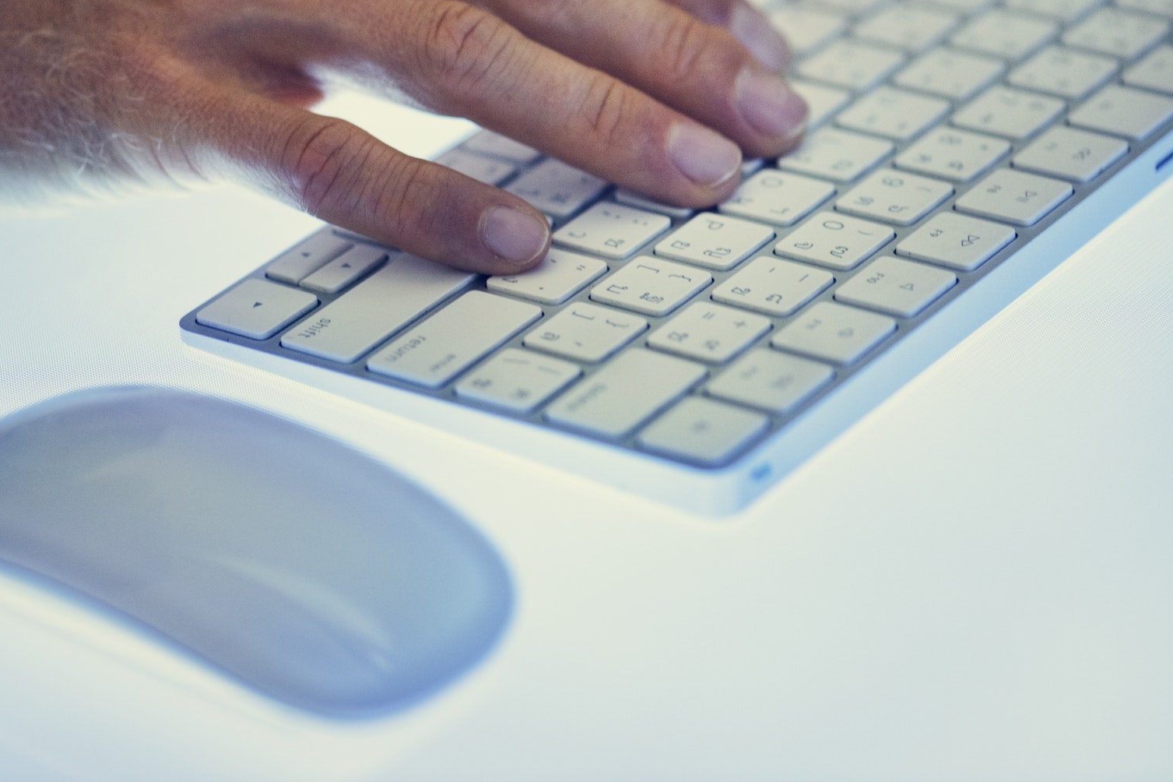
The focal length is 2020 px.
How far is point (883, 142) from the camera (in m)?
0.347
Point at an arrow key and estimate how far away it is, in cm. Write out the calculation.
Position in the image: (255, 309)
Opposite edges: (198, 315), (314, 301)
Apparent size = sqrt((314 - 198)^2 + (315 - 301)^2) = 117 px
Physical size ≈ 1.9 cm
Distance = focal length * physical size / apparent size = 2020 * 1.9 / 117 = 32.8 cm
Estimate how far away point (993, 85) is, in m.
0.360
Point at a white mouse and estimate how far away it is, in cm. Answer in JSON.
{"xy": [224, 541], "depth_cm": 27.3}
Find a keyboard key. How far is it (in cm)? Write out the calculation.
Position in the image: (375, 309)
Opposite edges: (286, 348), (470, 273)
Apparent size = sqrt((470 - 286)^2 + (348 - 273)^2) = 199 px
Physical size ≈ 3.1 cm
Distance = focal length * physical size / apparent size = 2020 * 3.1 / 199 = 31.5 cm
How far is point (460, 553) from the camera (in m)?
0.275
